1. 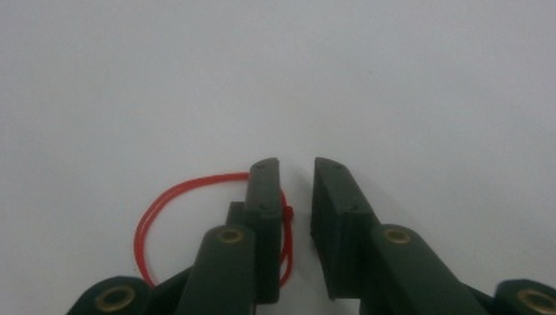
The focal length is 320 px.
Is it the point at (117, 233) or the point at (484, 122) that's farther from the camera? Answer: point at (484, 122)
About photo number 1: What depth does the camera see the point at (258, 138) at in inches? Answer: 5.2
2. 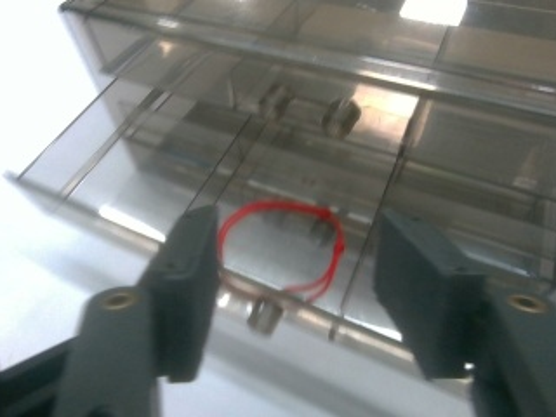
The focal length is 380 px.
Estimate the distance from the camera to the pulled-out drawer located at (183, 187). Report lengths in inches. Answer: 9.4
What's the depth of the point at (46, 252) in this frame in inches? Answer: 8.5
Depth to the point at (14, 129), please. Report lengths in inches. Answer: 10.9
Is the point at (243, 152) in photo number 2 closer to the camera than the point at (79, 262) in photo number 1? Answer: no
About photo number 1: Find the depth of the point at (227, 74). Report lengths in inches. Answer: 5.7
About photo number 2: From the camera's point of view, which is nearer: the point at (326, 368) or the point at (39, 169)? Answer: point at (326, 368)
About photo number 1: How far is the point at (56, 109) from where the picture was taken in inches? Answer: 5.4
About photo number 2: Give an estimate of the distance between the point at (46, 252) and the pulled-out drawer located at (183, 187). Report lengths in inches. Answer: 3.5
